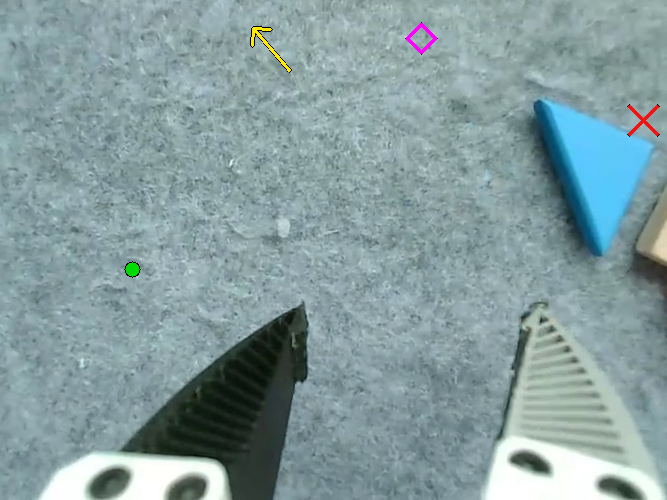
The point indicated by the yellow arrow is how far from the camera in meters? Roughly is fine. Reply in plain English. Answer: The point indicated by the yellow arrow sits about 0.14 meters away.
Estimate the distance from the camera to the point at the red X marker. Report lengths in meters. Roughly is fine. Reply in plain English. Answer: Estimated at 0.14 meters.
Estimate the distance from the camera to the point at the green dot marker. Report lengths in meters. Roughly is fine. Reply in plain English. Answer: The camera is 0.15 meters from the point at the green dot marker.
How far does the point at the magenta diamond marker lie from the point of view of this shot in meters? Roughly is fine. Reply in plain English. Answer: Around 0.14 meters.
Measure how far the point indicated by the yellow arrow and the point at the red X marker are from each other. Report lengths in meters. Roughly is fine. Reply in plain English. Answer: Best guess: 0.12 meters.
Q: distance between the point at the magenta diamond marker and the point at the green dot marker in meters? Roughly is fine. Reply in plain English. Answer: It's about 0.11 meters.
